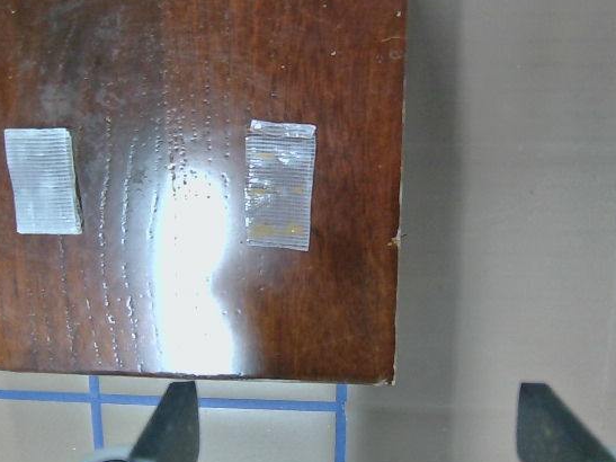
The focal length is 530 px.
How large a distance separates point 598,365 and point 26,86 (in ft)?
1.64

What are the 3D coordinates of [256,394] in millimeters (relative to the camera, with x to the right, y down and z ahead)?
(-49, 155, 502)

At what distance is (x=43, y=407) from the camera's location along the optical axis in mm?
519

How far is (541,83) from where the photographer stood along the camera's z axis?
431 millimetres

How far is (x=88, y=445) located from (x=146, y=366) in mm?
316

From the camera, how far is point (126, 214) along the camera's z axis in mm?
265

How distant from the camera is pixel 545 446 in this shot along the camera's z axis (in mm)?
115

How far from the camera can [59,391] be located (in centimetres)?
51.4

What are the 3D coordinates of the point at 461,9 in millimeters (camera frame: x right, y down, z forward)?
(124, -180, 424)

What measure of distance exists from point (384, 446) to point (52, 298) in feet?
1.16

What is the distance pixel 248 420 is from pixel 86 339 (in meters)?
0.27

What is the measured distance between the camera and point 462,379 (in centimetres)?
48.8

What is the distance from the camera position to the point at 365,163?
0.820ft

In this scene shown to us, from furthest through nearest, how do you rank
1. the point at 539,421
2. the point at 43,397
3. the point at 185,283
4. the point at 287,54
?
the point at 43,397, the point at 185,283, the point at 287,54, the point at 539,421

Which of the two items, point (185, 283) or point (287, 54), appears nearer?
point (287, 54)

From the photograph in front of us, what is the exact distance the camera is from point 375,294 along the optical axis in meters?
0.26

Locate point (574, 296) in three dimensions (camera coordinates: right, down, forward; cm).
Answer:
(23.6, 5.8, 46.6)

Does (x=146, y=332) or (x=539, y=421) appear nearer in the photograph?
(x=539, y=421)

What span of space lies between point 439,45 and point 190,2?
0.825 ft

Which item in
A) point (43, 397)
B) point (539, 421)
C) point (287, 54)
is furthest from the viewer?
point (43, 397)

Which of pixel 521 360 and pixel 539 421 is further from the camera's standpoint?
pixel 521 360

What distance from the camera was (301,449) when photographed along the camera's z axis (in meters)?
0.51

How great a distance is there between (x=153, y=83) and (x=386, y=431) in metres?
0.39
